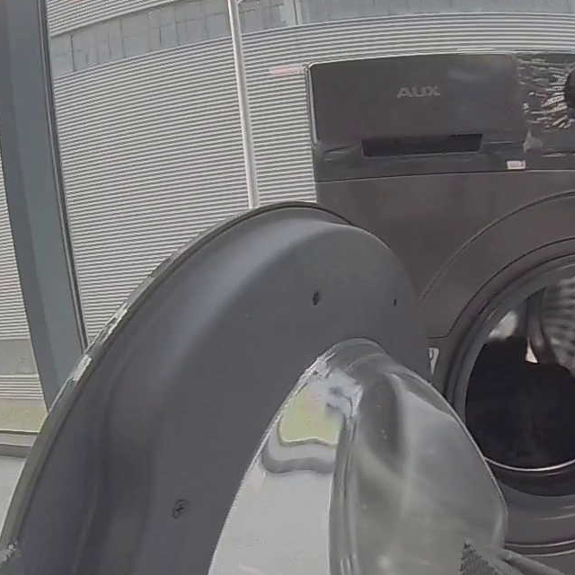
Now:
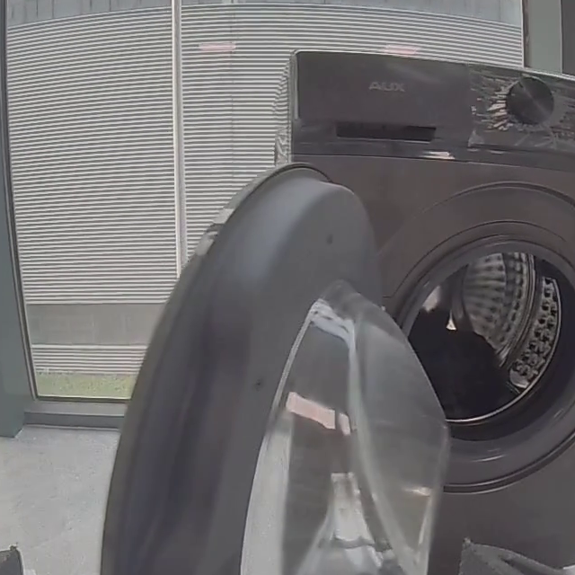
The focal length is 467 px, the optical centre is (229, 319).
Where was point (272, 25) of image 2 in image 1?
[338, 43]
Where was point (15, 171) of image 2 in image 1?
[88, 210]
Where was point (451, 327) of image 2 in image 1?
[530, 358]
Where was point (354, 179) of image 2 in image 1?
[389, 204]
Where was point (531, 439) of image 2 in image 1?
out of view
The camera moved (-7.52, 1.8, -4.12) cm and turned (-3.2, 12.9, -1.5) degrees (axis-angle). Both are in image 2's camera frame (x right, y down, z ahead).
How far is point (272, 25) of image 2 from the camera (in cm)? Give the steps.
Same point in image 1: (338, 43)
Lens distortion: too large to triangulate
Depth by eye: about 102.1 cm
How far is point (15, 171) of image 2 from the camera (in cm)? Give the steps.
Same point in image 1: (88, 210)
Lens distortion: too large to triangulate
Depth by eye: about 116.0 cm
